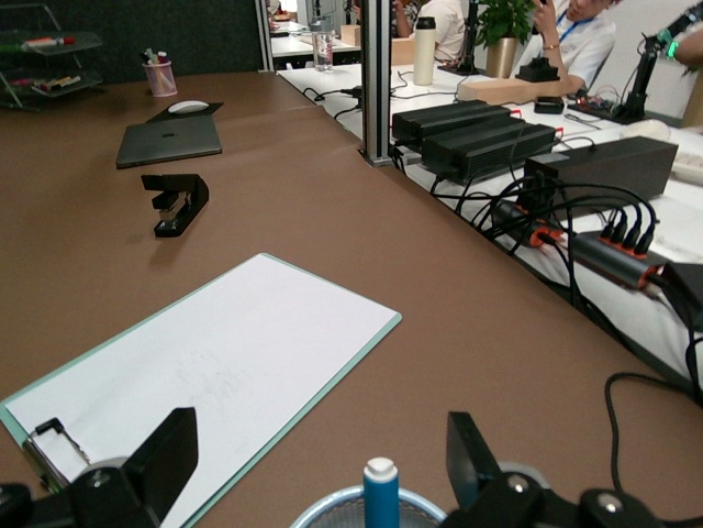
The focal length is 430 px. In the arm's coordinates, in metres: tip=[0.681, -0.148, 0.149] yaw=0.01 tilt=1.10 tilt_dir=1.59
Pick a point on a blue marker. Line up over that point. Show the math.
Blue marker: pixel (381, 497)
Spot straight below the gripper: (336, 507)
Offset right in the picture ≈ 0.021 m
Offset up in the picture ≈ -0.002 m
Picture right, in the arm's axes = (cos(yaw), sin(yaw)) = (cos(0.01), sin(0.01)) = (1.000, 0.010)
Picture up, in the arm's axes = (-sin(yaw), cos(yaw)) = (-0.010, 1.000)
Move = offset right × picture right + offset up × picture up = 0.021 × (1.000, 0.010) + (-0.002) × (-0.010, 1.000) = (0.021, -0.002) m
Goal = tip + move = (0.681, -0.148) + (0.021, -0.002) = (0.702, -0.150) m
Length of the move = √(0.021² + (-0.002)²) = 0.021 m
Lined up already (within 0.02 m)? 0.021 ≥ 0.02, so no
